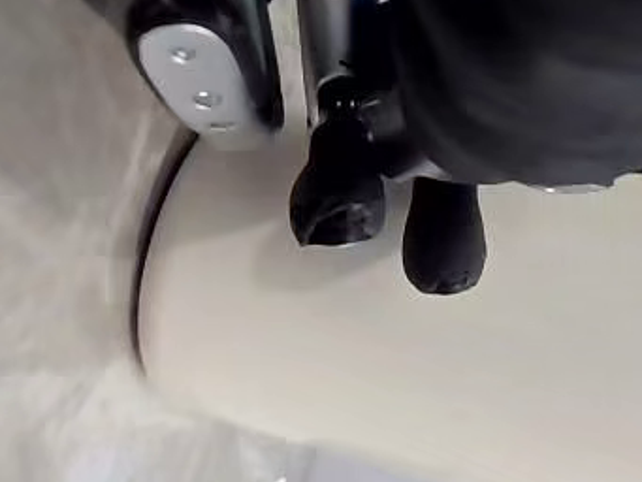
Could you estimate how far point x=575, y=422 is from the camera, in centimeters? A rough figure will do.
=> 10
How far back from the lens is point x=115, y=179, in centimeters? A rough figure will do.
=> 11
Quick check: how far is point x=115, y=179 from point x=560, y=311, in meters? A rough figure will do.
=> 0.09
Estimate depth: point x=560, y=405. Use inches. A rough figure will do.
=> 4
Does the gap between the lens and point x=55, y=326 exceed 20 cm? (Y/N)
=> N
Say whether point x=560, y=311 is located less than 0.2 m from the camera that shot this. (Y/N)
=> Y
